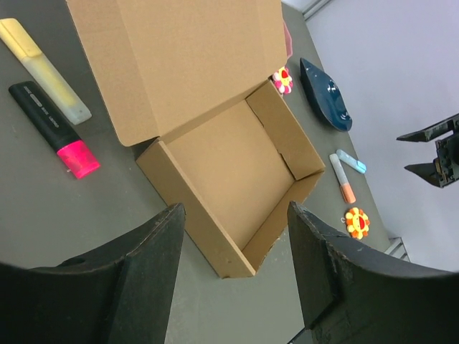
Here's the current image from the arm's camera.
> how far ahead along the gripper direction is the box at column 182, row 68
I need it in centimetres.
19.9 centimeters more.
> The box: left or right of the hand?
Confirmed: left.
